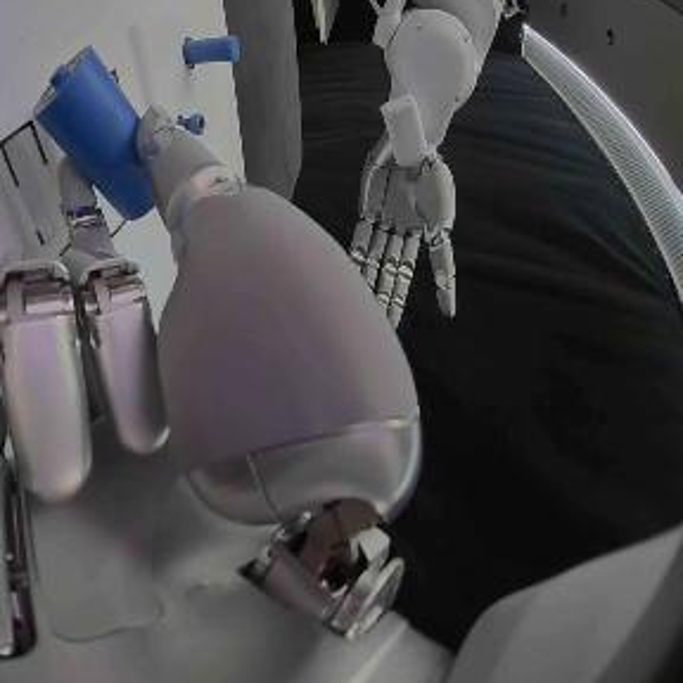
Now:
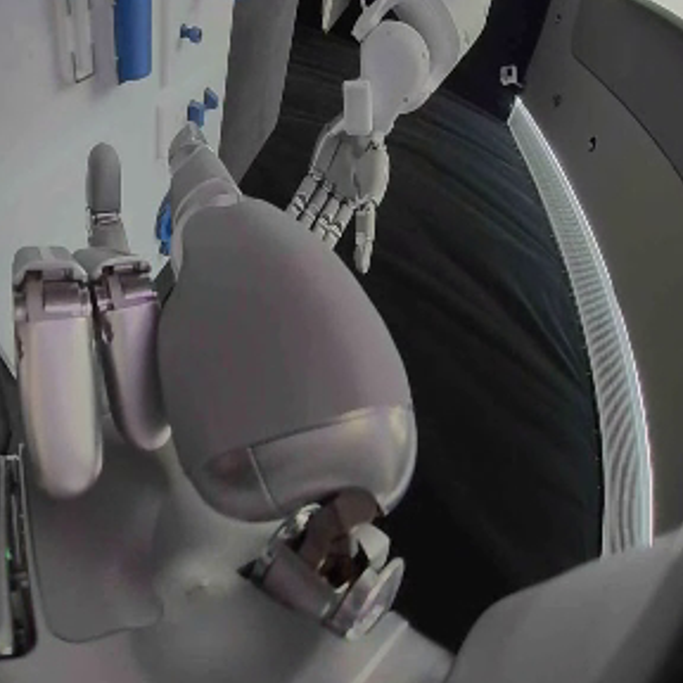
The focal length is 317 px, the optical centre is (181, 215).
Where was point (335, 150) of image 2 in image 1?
[386, 182]
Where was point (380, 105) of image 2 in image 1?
[429, 117]
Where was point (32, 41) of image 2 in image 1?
out of view
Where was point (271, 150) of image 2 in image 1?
[301, 186]
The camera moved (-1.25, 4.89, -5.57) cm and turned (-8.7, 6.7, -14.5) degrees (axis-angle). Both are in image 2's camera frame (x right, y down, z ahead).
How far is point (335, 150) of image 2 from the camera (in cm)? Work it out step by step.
Same point in image 1: (386, 182)
Lens distortion: too large to triangulate
Estimated depth ≈ 38.9 cm
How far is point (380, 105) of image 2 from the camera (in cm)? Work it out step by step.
Same point in image 1: (429, 117)
Lens distortion: too large to triangulate
Estimated depth ≈ 29.4 cm
